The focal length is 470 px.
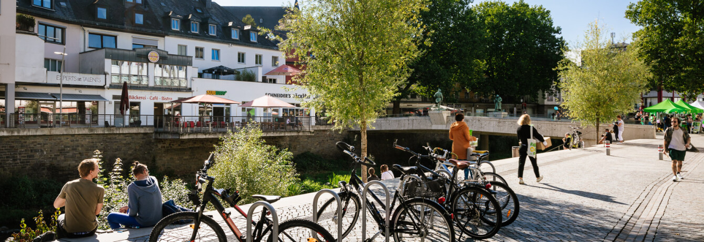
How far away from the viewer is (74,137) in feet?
76.3

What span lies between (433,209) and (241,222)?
7.74 ft

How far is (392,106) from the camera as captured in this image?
2254 inches

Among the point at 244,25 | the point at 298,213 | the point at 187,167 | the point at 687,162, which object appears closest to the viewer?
the point at 298,213

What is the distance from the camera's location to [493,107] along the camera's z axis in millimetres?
68125

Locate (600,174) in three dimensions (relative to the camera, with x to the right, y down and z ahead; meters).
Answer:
(6.67, 1.43, 12.70)

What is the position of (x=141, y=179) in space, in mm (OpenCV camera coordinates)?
(-2728, 758, 6113)

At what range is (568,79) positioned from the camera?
27547 millimetres

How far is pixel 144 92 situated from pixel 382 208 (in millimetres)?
30266

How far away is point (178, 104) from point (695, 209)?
31857mm

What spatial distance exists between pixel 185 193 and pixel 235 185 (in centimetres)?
165

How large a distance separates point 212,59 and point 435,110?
1864 centimetres

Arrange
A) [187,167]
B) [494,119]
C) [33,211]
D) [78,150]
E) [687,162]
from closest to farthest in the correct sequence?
1. [687,162]
2. [33,211]
3. [78,150]
4. [187,167]
5. [494,119]

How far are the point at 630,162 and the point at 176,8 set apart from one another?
35266 mm

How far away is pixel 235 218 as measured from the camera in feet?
21.7

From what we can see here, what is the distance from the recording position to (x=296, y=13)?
42.7 ft

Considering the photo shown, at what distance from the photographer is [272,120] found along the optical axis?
31859mm

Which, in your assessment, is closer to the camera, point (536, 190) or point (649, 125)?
point (536, 190)

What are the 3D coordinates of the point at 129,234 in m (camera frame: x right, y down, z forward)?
(-2.66, 1.36, 5.66)

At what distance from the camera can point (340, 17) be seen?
1285 centimetres

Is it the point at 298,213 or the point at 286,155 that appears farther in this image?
the point at 286,155

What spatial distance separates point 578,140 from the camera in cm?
2581

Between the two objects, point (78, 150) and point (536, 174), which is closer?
point (536, 174)
